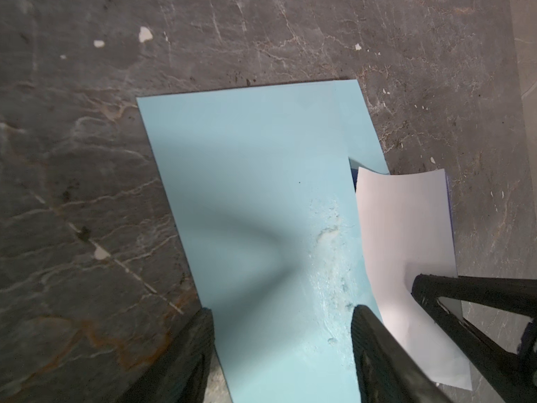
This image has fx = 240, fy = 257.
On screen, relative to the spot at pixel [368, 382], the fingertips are higher.
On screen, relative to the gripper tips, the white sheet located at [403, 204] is higher.
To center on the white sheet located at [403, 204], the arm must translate right.
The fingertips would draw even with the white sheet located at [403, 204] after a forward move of 8 cm.
